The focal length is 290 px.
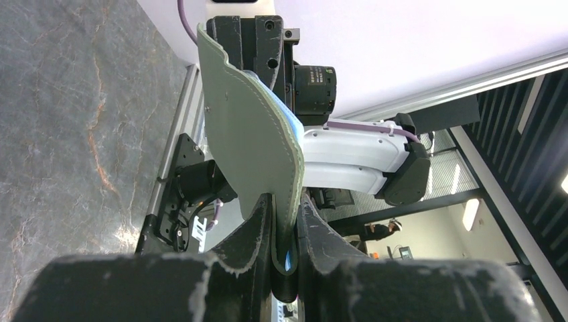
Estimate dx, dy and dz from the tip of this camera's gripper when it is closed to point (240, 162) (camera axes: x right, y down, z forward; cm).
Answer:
(-2.3, -1.9, 0.1)

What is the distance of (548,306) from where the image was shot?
3.169 m

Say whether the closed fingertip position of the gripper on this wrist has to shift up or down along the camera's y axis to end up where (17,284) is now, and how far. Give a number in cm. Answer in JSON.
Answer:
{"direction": "down", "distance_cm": 8.1}

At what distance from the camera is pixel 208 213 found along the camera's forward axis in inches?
20.80

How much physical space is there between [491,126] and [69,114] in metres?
4.352

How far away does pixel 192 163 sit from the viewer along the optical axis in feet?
1.676

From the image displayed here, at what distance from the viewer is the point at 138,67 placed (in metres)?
0.454

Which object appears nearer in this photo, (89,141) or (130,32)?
(89,141)

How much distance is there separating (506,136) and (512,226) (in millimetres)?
1081

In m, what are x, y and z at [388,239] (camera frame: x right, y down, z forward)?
(1.581, 1.228, 4.561)

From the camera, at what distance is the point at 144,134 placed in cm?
42.6

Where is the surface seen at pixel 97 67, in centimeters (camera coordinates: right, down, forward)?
(-24.8, -12.2, 37.1)

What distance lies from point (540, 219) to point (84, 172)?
4.189m

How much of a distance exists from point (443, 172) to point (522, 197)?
124.0 cm

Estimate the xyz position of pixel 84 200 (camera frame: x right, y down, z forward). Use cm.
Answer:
(-21.8, 4.2, 30.7)

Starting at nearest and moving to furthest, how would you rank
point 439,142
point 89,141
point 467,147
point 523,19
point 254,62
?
point 254,62, point 89,141, point 523,19, point 467,147, point 439,142

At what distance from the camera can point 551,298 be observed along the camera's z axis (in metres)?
3.078

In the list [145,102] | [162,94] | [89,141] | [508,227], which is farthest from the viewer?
[508,227]

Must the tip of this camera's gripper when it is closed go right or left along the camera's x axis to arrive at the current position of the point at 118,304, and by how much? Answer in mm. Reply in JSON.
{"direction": "left", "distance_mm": 16}

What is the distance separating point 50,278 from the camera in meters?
0.033

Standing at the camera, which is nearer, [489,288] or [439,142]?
[489,288]

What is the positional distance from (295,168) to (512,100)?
3866 mm

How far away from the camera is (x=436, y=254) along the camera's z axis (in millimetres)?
4381

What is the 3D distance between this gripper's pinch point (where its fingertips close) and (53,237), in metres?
0.252

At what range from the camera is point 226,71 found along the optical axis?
0.143 metres

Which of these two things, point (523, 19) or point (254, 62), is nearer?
point (254, 62)

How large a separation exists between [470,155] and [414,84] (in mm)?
4130
